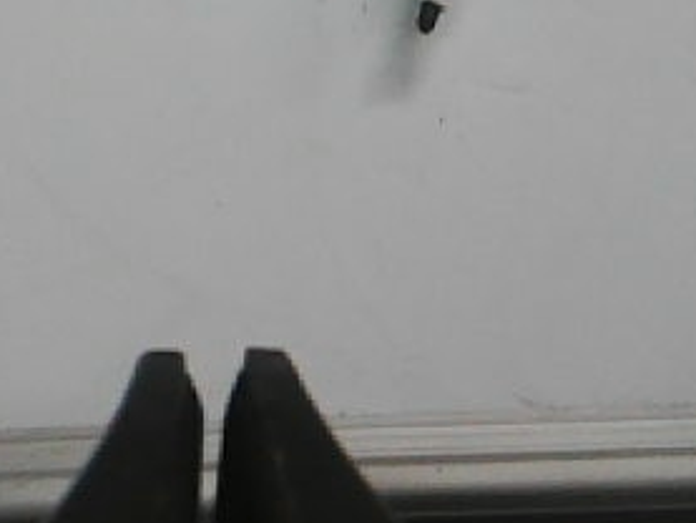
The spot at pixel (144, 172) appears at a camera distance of 11.9 in.
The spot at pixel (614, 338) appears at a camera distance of 12.1 in.
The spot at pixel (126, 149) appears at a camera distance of 11.9 in.
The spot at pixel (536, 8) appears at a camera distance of 12.5 in.
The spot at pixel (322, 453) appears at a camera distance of 3.8 in.
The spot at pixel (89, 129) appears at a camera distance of 11.9 in.
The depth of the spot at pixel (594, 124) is 12.4 in.
